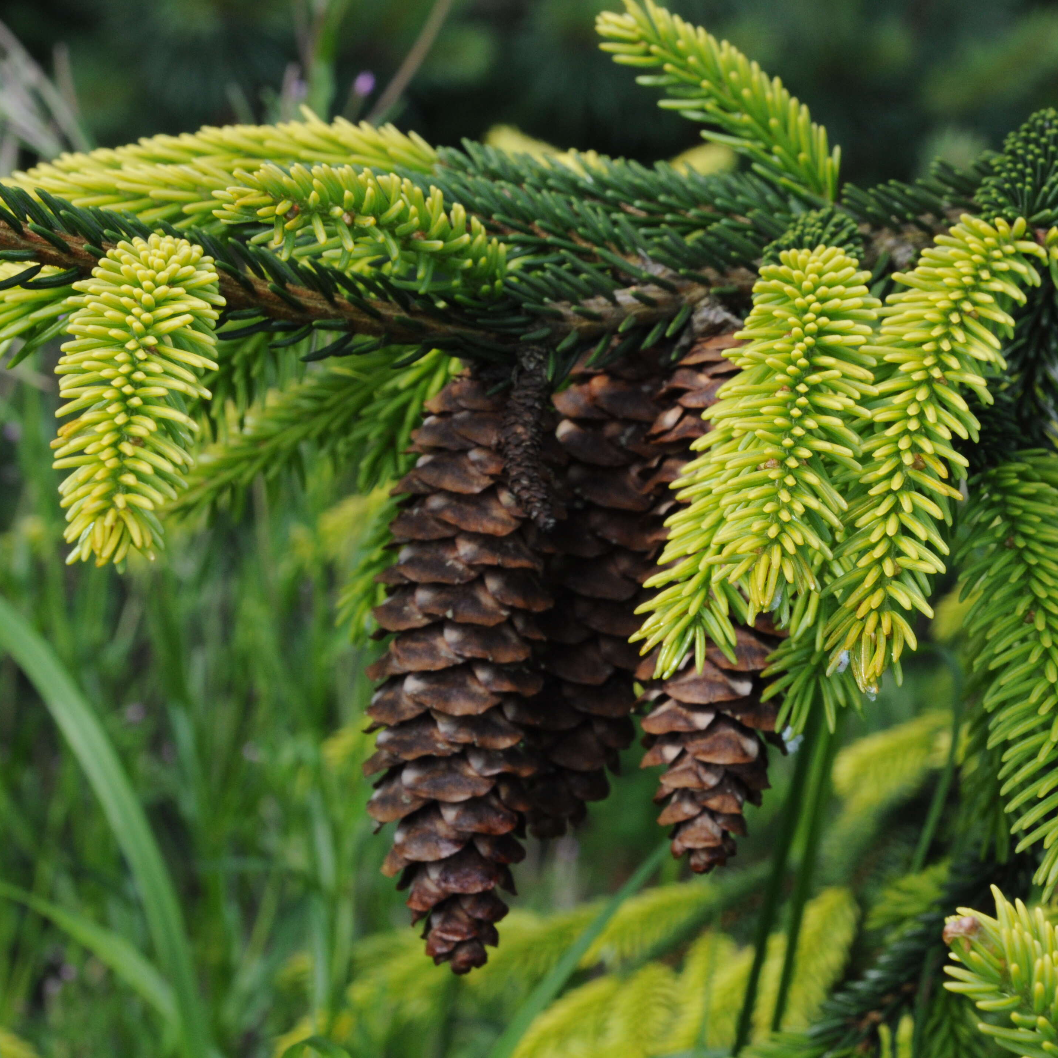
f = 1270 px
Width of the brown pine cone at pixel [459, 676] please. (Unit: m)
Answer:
0.033
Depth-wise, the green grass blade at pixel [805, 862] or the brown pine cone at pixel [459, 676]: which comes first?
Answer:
brown pine cone
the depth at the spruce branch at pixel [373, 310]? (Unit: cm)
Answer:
24.1
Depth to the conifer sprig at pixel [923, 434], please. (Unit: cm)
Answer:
21.7
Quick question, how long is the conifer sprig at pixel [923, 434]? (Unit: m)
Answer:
0.082
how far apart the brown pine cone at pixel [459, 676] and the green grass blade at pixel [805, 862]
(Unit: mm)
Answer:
122
